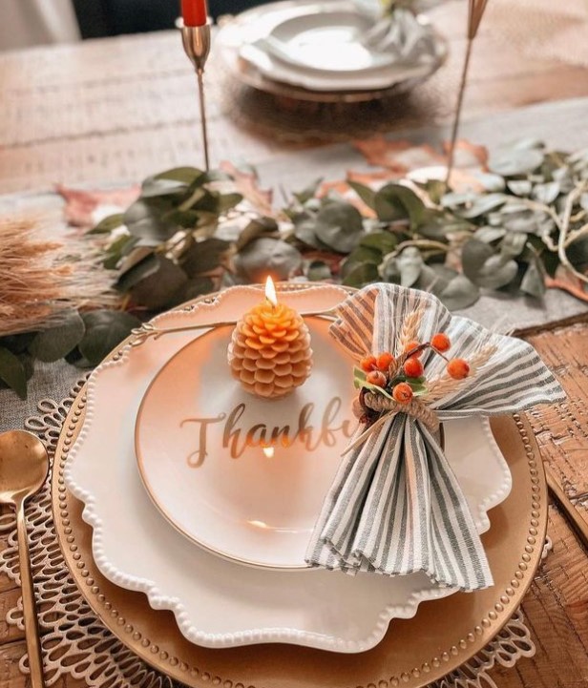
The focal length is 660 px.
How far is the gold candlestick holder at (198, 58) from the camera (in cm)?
57.3
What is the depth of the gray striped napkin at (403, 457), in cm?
40.4
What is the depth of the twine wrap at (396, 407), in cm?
41.2
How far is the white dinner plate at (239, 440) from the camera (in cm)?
45.8
